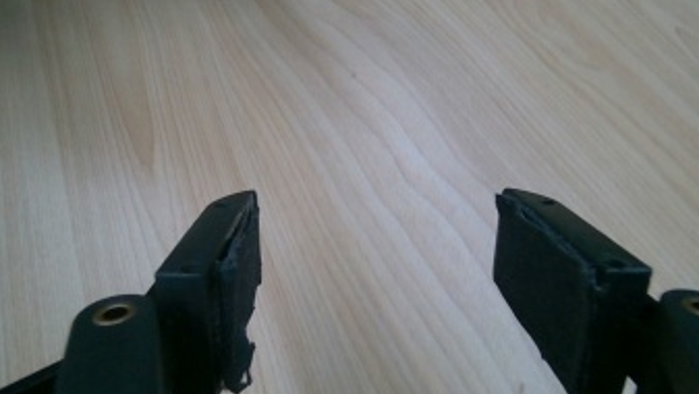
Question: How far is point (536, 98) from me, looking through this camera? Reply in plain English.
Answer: Somewhere near 23.3 cm.

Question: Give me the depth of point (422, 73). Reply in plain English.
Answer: It's roughly 24.2 cm from the lens.

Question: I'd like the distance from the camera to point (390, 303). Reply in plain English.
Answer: I'd estimate 18.1 cm.

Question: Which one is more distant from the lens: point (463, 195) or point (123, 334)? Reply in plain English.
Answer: Point (463, 195) is the more distant one.

